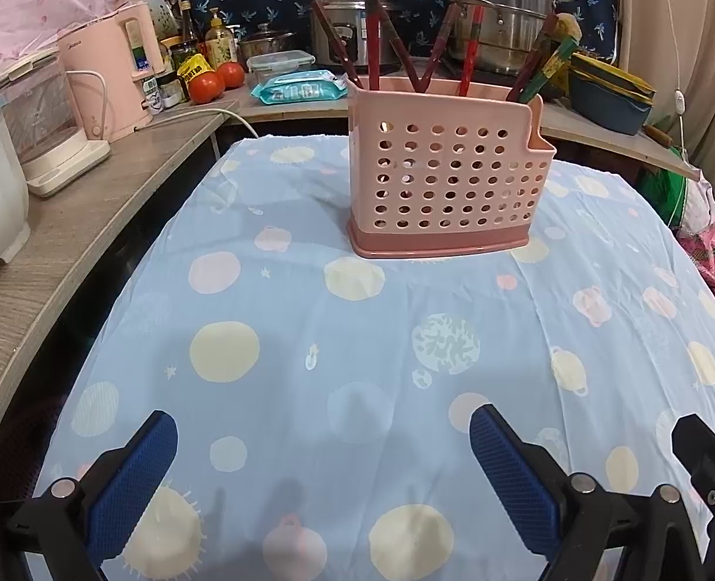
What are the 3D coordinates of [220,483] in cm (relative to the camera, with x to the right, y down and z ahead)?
(-7.8, 11.4, 17.8)

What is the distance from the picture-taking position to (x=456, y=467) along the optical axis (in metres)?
0.19

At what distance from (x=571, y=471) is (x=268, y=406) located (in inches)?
8.04

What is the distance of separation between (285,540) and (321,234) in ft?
0.85

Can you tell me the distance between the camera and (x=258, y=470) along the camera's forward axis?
0.612ft

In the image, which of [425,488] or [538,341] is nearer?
[425,488]

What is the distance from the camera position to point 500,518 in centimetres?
16.6

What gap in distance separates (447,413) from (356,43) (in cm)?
83.8

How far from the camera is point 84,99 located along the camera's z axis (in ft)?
1.37

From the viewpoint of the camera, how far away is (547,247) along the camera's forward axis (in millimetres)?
334

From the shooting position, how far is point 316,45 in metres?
0.75

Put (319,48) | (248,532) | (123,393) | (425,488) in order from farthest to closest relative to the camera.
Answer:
1. (319,48)
2. (123,393)
3. (425,488)
4. (248,532)

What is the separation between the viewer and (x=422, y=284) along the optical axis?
0.958 feet

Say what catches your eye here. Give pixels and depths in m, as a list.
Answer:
- spotted blue tablecloth (320, 334): 0.256 m

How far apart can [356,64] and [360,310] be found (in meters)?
0.75

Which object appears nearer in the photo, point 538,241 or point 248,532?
point 248,532

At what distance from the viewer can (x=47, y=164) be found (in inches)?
14.37

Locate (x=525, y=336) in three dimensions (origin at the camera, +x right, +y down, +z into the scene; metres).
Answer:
(0.131, 0.034, 0.256)
